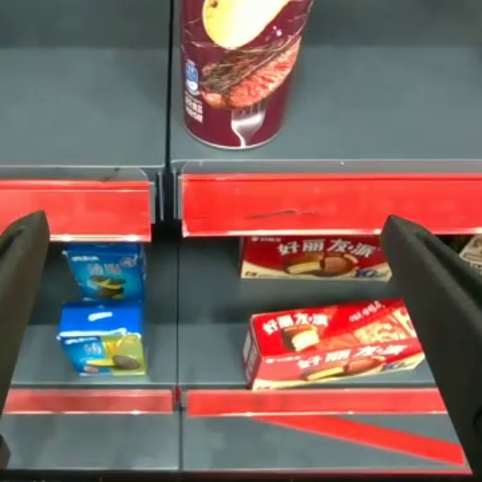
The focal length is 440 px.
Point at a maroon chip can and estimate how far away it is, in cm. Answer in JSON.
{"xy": [240, 40], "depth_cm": 21.5}
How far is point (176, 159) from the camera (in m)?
0.259
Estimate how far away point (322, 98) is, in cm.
28.8
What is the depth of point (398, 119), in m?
0.276
